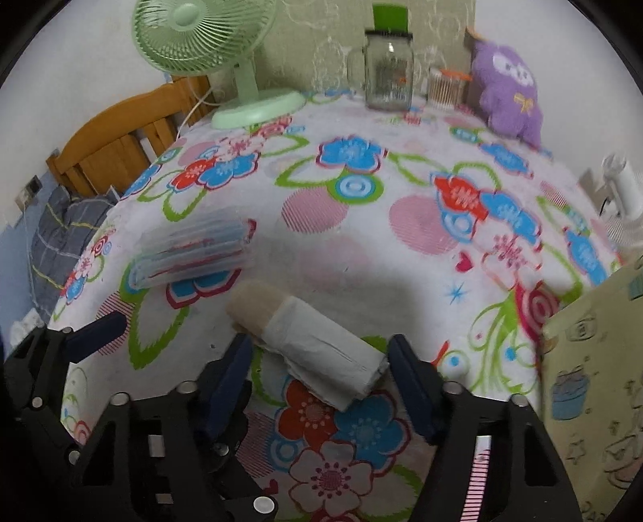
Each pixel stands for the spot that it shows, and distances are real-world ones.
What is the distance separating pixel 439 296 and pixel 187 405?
0.466ft

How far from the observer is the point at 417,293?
5.63 inches

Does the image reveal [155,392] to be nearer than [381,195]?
Yes

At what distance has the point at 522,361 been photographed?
10.8 cm

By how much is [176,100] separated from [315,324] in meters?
0.601

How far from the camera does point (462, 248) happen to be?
158mm

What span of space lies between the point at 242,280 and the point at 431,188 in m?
0.178

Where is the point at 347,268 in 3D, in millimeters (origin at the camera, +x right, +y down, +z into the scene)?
(18, -4, 158)

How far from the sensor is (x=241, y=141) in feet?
0.945

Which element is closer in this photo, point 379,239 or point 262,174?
point 379,239

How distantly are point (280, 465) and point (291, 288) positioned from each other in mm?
104

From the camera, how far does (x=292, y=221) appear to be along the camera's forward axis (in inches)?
7.36

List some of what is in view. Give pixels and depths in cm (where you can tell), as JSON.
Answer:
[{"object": "clear plastic case", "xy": [193, 251]}, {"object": "rolled socks", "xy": [309, 341], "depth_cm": 11.6}, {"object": "printed fabric box", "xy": [594, 370]}, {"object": "flowered tablecloth", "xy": [422, 224], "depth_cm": 17.4}, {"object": "green fan", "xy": [208, 44]}, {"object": "purple plush toy", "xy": [508, 88]}]

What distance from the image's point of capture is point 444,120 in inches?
11.71

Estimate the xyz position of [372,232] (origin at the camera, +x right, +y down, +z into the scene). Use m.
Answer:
(0.038, -0.031, 0.173)

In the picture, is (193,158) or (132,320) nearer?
(132,320)

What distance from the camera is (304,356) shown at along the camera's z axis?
113 mm

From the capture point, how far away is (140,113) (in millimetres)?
411
